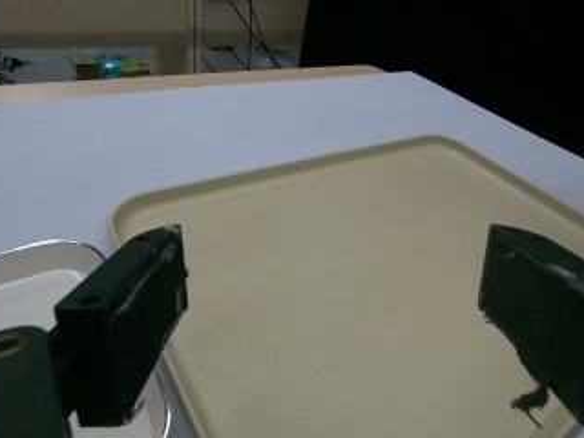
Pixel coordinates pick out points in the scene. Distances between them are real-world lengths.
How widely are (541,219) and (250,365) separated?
1.002 ft

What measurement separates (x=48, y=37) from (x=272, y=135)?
1310 millimetres

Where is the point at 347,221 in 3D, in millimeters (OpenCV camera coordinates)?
(48, 2, 337)

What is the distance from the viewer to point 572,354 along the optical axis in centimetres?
7.0

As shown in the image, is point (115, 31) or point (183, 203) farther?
point (115, 31)

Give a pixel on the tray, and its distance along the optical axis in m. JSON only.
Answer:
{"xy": [354, 274], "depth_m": 0.290}

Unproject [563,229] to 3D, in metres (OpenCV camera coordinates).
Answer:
(0.248, 0.009, 0.353)

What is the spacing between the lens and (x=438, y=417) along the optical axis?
210mm

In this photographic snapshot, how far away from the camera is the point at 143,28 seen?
1425 millimetres

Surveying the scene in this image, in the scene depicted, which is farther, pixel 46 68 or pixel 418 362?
pixel 46 68

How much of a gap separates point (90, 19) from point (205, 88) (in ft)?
3.71

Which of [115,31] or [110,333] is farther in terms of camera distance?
[115,31]

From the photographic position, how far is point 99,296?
68mm

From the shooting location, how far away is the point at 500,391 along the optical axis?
231mm

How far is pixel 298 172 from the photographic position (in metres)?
0.38

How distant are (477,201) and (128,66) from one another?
2.13m

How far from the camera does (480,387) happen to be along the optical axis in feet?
0.75

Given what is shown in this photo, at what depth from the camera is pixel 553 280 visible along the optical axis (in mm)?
74
